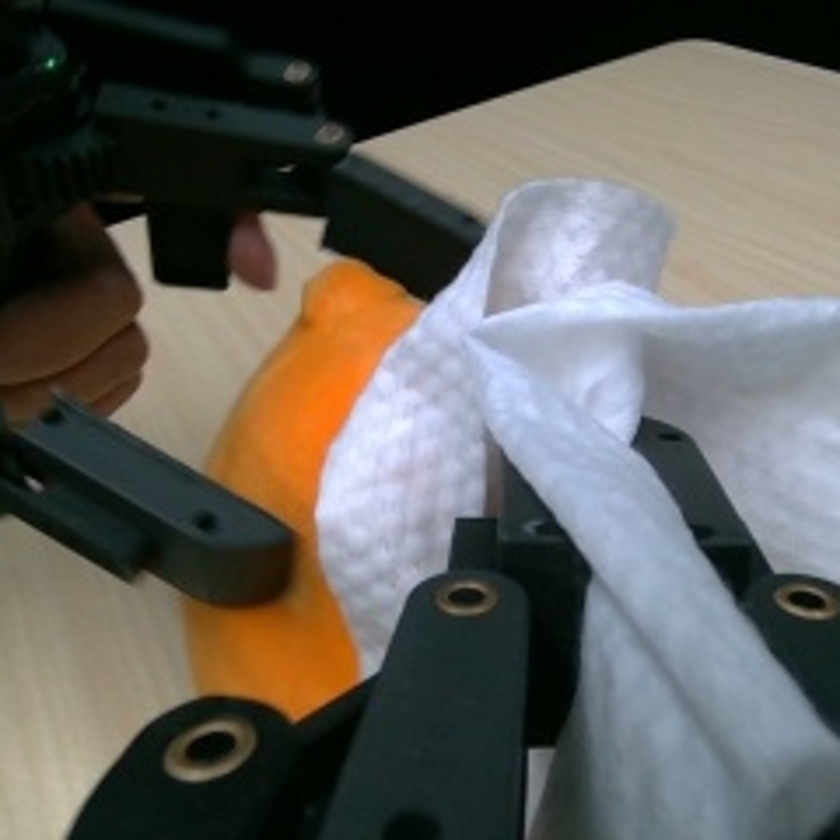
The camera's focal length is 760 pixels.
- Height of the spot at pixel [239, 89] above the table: 14 centimetres.
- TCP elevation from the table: 11 centimetres.
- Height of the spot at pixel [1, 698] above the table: 0 centimetres.
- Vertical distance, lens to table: 19 centimetres.
